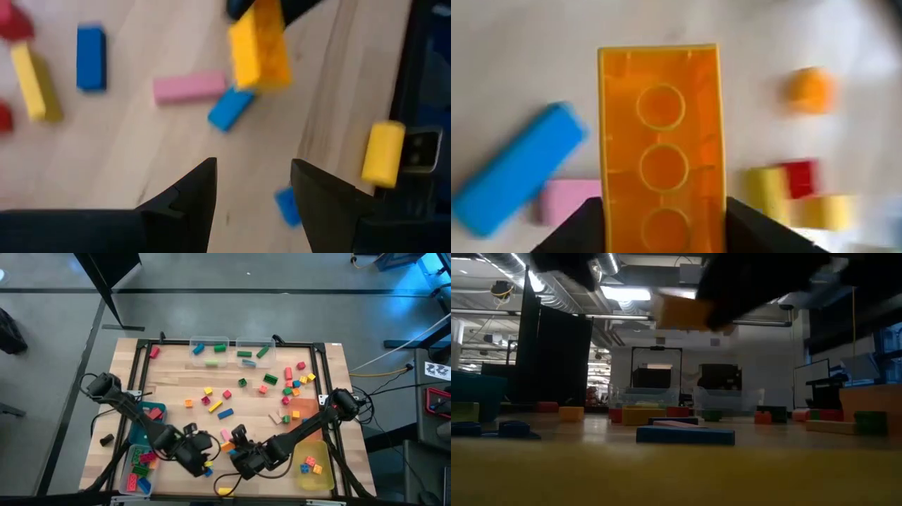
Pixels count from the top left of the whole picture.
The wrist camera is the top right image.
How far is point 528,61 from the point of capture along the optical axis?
0.194 metres

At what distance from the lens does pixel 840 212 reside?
35.5 cm

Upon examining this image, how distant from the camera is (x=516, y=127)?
0.607ft

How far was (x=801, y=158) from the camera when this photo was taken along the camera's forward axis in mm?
376

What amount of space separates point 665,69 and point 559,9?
0.133m

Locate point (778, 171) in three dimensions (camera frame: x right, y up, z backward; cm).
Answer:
(7.6, -3.5, -30.2)

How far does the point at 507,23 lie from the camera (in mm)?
187

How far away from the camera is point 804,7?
1.318ft

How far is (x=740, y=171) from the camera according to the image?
0.311m

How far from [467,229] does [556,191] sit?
44 mm

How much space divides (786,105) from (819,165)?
80 millimetres

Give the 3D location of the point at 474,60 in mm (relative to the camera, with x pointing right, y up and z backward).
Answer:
(-97, 32, -174)

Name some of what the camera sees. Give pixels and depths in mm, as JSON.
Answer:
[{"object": "orange brick", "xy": [660, 171], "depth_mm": 96}]

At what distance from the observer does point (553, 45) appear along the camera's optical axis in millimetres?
205

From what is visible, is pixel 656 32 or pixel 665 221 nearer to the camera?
pixel 665 221

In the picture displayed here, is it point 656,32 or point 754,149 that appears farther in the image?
point 754,149

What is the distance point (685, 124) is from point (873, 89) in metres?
0.464

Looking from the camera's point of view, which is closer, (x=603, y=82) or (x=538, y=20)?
(x=603, y=82)
